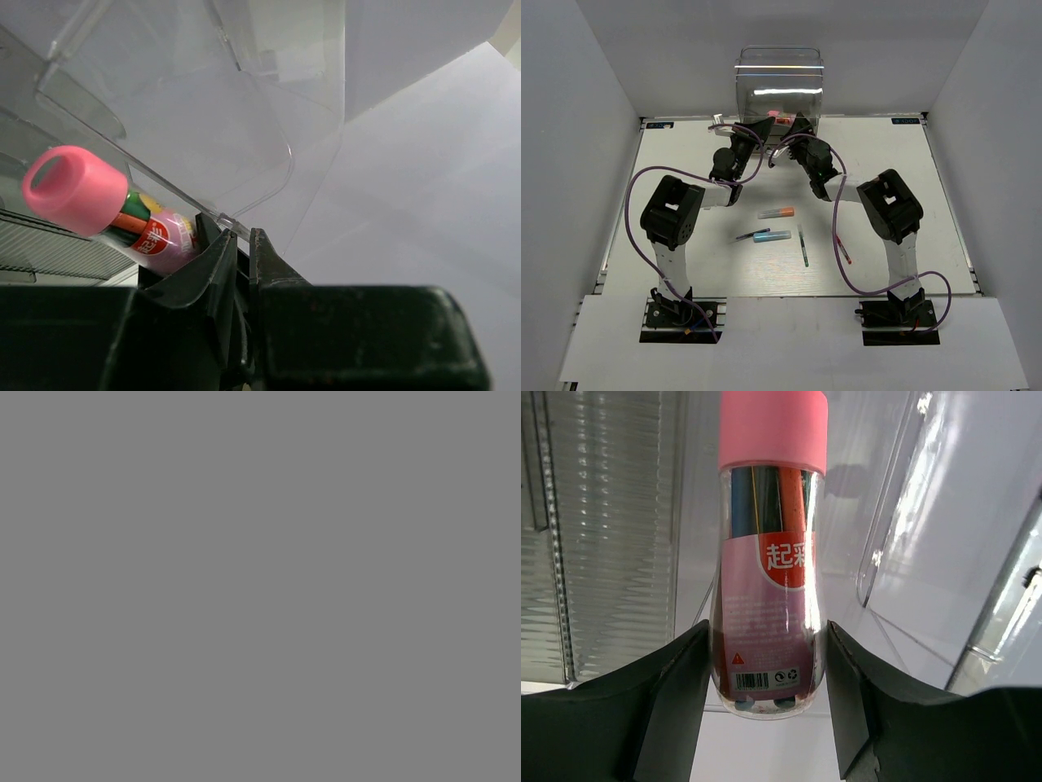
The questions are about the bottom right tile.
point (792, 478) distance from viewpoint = 10.9 cm
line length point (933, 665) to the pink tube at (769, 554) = 42.0 cm
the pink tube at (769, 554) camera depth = 10.8 cm
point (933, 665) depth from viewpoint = 44.7 cm
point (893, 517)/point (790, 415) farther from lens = point (893, 517)
